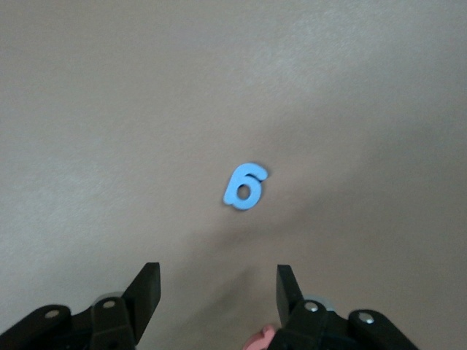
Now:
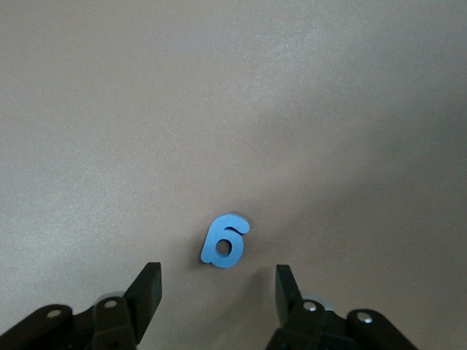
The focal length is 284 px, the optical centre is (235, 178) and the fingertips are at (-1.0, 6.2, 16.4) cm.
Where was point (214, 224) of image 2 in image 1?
[236, 171]
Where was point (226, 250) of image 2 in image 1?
[246, 194]
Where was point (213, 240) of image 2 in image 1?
[235, 185]
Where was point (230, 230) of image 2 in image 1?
[250, 177]
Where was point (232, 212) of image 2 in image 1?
[253, 162]
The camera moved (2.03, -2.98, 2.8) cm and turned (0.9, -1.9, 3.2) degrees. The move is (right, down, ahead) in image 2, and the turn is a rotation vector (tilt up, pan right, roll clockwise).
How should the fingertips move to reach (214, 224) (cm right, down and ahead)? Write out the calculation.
Match in image 1: (236, 171)
Lens distortion: small
Corrected for the turn = (236, 171) rotated by (-0.9, 1.9, -3.2) degrees = (245, 175)
Parallax in y = 175 - 224 = -49 px
Pixels from centre = 175 - 178 = -3 px
Depth = (focal length * move down - pixels from centre * move ahead) / parallax = (284 * (-2.98) - (-3) * 2.8) / (-49) = (-846.32 - (-8.4)) / (-49) = -837.92 / (-49) = 17.1 cm
Right of the camera = (x - centre x) * depth / focal length = (214 - 235) * 17.1 / 284 = -1.3 cm
Down from the camera = (y - centre y) * depth / focal length = (224 - 178) * 17.1 / 284 = 2.8 cm
Offset = (right, down, depth) - fingertips = (-1.3, 2.8, 17.1) - (-1.0, 6.2, 16.4) = (-0.3, -3.4, 0.7) cm
Would the fingertips close on that exact spot? no
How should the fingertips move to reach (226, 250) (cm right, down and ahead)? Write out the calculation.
Match in image 1: (246, 194)
Lens distortion: small
Corrected for the turn = (246, 194) rotated by (-0.9, 1.9, -3.2) degrees = (256, 198)
Parallax in y = 198 - 250 = -52 px
Pixels from centre = 198 - 178 = 20 px
Depth = (focal length * move down - pixels from centre * move ahead) / parallax = (284 * (-2.98) - 20 * 2.8) / (-52) = (-846.32 - 56) / (-52) = -902.32 / (-52) = 17.4 cm
Right of the camera = (x - centre x) * depth / focal length = (226 - 235) * 17.4 / 284 = -0.6 cm
Down from the camera = (y - centre y) * depth / focal length = (250 - 178) * 17.4 / 284 = 4.4 cm
Offset = (right, down, depth) - fingertips = (-0.6, 4.4, 17.4) - (-1.0, 6.2, 16.4) = (0.4, -1.8, 1.0) cm
Would the fingertips close on that exact spot? maybe
